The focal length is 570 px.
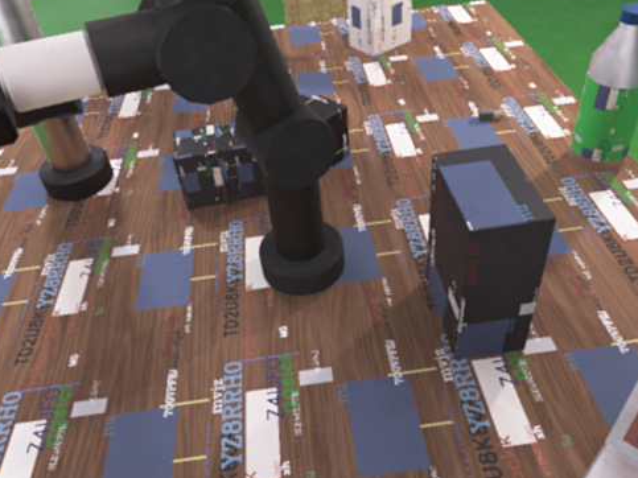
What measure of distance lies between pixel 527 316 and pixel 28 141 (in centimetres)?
76.6

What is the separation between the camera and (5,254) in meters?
0.68

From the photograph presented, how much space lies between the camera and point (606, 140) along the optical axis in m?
0.67

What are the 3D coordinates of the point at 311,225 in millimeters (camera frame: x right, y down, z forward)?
(-8, -14, 556)

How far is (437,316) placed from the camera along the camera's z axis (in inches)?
22.09

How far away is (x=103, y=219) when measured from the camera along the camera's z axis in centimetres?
71.6

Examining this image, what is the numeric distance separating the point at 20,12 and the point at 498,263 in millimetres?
562

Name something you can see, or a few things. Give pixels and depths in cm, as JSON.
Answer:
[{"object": "box", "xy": [215, 167], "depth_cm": 68.1}, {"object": "bottle", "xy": [614, 93], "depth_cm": 63.1}]

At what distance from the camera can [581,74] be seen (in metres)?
2.23

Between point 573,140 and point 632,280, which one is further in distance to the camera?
point 573,140

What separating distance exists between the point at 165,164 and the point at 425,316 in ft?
1.43

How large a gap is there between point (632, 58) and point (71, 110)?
0.64 m

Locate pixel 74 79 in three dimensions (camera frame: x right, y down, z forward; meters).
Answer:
(-0.161, -0.105, 0.372)

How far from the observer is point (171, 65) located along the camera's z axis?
0.38 metres

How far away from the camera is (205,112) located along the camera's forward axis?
894 mm

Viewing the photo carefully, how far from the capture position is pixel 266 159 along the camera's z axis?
0.47m

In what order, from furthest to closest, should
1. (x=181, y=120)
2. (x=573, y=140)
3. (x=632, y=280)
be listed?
1. (x=181, y=120)
2. (x=573, y=140)
3. (x=632, y=280)
